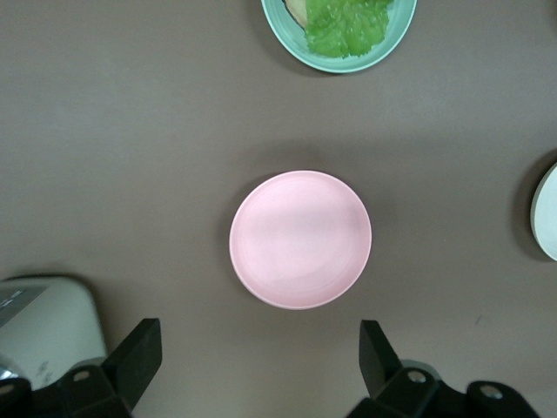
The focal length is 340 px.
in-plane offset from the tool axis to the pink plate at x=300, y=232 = Right 0.038 m, then up 0.005 m
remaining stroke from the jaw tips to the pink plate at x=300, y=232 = 0.327 m
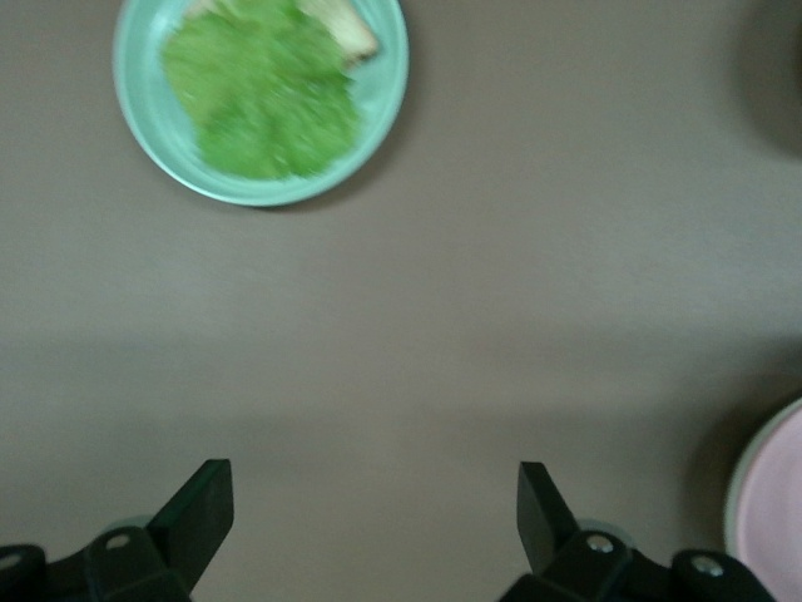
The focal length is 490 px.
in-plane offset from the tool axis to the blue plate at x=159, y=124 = Left 0.161 m, then up 0.173 m
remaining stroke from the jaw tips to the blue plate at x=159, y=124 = 0.187 m
